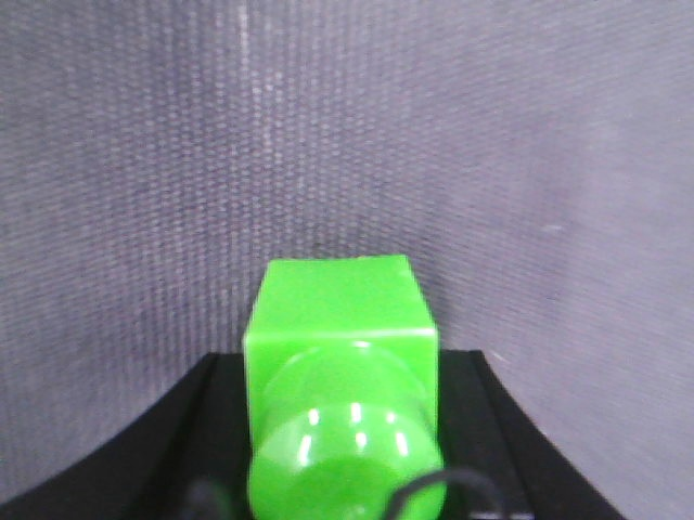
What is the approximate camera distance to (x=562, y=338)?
0.127 m

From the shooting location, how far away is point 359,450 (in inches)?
2.93

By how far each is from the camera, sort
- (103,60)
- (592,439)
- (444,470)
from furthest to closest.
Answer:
(592,439), (103,60), (444,470)

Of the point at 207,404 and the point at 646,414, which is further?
the point at 646,414

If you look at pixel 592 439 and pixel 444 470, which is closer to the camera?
pixel 444 470

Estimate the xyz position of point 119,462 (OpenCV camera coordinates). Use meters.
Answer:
(-0.028, 0.030, 0.071)

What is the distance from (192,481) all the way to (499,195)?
0.271 feet

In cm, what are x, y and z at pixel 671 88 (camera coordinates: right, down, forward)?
(6.9, -3.0, 11.0)

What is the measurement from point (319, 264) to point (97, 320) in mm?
58

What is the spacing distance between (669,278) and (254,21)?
107 millimetres

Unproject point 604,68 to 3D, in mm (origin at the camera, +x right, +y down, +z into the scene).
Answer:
(55, -34, 110)

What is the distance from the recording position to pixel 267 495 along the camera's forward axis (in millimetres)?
75

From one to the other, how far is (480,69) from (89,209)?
0.299ft

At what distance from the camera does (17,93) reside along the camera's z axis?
4.39 inches

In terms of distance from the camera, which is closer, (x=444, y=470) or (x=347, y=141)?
(x=444, y=470)

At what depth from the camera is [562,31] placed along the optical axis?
0.355 ft

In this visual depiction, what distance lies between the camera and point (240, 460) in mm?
79

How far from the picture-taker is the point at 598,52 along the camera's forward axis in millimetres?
109

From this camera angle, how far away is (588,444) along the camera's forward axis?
136 mm

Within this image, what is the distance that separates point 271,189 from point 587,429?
97 millimetres

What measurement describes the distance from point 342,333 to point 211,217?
2.03 inches

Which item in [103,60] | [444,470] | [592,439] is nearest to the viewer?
[444,470]

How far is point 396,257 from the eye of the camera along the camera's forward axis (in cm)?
11.5
